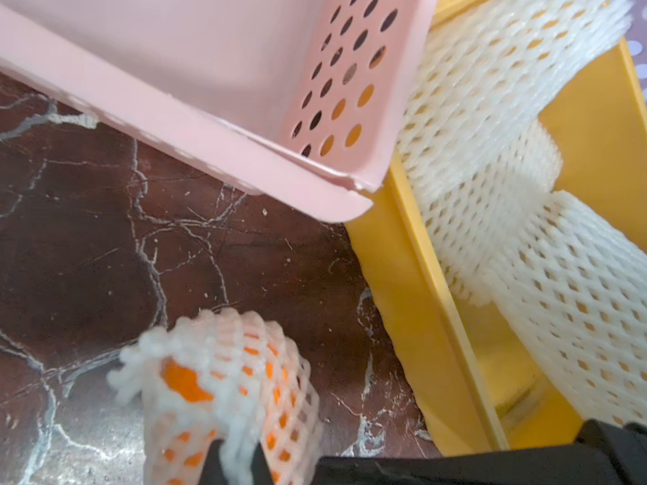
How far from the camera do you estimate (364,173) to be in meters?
0.125

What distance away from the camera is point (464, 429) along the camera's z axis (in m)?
0.205

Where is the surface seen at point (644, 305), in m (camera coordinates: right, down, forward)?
(0.139, 0.026, 0.213)

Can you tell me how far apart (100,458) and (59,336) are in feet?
0.176

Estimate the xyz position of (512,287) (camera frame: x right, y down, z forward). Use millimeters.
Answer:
(88, 20, 216)

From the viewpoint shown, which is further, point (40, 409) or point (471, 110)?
point (471, 110)

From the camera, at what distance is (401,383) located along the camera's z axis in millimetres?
242

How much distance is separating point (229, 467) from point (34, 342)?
115 millimetres

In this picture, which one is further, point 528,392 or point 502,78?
point 528,392

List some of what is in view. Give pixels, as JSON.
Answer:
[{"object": "foam net", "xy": [219, 364]}]

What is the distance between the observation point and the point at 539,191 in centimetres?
25.0

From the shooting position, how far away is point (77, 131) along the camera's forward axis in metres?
0.148

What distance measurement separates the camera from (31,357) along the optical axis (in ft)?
0.453

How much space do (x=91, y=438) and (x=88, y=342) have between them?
3.9 cm

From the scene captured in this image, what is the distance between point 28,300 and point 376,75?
0.159 meters

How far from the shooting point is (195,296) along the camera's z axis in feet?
0.580

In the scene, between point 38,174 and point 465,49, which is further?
point 465,49

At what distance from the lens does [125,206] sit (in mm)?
159
